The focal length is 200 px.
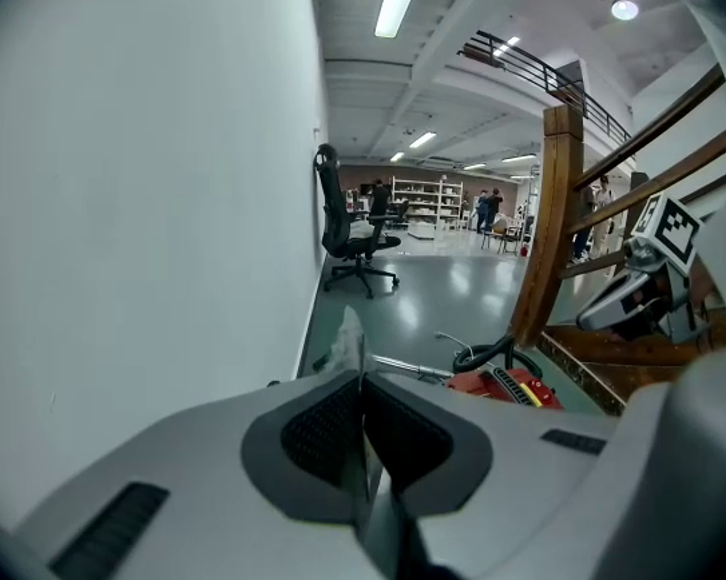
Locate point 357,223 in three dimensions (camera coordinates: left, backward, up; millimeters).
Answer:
(45, -1651, 563)

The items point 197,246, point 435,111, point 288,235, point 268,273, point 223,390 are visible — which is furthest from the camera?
point 435,111

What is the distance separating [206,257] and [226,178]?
6.06 inches

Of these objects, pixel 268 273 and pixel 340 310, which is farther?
pixel 340 310

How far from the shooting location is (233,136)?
282 mm

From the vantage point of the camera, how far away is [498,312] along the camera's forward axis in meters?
1.406

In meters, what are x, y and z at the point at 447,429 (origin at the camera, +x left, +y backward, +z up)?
(-0.029, -0.060, -0.049)

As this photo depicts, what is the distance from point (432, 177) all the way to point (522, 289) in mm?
4498

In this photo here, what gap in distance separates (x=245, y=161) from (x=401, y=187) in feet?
15.727

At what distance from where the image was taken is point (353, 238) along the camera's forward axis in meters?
1.413

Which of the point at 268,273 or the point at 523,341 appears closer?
the point at 268,273

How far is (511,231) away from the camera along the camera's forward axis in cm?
408.8

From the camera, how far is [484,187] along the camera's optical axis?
4.393 m

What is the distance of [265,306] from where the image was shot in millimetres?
502

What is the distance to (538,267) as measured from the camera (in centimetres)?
83.9

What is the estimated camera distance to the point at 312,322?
1.194 metres

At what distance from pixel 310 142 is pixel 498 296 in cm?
197.5

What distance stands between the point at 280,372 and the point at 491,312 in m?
1.484

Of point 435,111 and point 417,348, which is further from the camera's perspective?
point 435,111

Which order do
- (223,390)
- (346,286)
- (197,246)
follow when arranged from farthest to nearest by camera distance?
(346,286)
(223,390)
(197,246)

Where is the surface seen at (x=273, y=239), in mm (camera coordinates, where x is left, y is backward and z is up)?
(270, -564, 150)

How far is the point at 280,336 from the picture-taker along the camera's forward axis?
2.016 ft

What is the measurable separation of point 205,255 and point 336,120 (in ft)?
14.790
